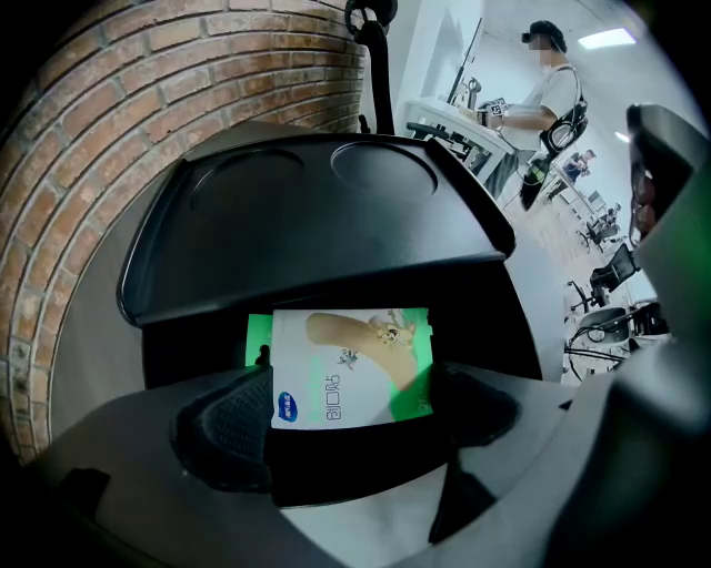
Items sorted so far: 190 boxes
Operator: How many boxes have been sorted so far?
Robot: 190 boxes
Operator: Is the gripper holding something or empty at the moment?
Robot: Holding something
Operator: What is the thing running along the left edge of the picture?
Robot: A brick wall
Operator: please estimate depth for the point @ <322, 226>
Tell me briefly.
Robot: Around 8.4 centimeters.
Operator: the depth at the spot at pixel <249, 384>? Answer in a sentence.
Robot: The spot at pixel <249, 384> sits about 5.4 centimeters away.
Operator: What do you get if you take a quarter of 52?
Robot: A quarter of 52 is 13.
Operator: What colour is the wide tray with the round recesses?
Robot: Black
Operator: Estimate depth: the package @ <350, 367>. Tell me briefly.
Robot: 7.8 centimeters, roughly.
